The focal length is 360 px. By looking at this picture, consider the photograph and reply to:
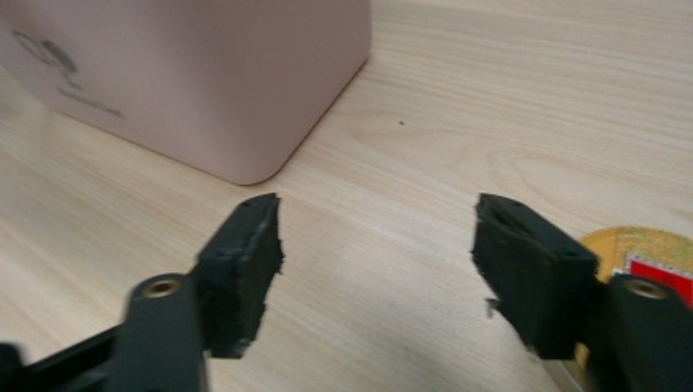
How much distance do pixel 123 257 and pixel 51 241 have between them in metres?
0.05

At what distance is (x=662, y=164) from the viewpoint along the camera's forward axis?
17.4cm

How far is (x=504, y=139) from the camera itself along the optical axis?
0.639ft

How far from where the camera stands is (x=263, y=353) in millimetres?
141

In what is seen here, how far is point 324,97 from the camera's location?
0.21m

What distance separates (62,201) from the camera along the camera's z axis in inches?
7.84

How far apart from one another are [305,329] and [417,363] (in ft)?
0.15

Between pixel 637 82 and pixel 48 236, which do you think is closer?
pixel 48 236

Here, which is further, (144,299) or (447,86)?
(447,86)

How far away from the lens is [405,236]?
16.5 cm

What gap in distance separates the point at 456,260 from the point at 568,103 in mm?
126

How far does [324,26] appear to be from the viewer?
0.19m

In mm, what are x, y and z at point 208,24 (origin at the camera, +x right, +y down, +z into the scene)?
(-49, -60, 125)

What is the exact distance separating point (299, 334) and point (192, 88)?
0.354 feet

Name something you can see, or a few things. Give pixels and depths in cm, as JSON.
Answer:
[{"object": "box", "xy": [196, 74], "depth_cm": 13.7}]

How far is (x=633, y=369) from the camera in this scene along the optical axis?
2.02 inches

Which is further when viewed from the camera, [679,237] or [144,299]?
[679,237]

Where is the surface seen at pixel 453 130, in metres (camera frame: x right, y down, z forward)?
(0.061, -0.037, 0.202)
